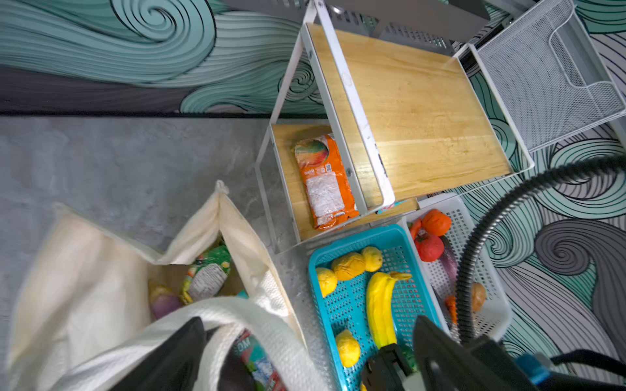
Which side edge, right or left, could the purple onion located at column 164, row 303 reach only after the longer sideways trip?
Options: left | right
right
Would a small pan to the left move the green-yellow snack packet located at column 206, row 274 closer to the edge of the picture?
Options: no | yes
no
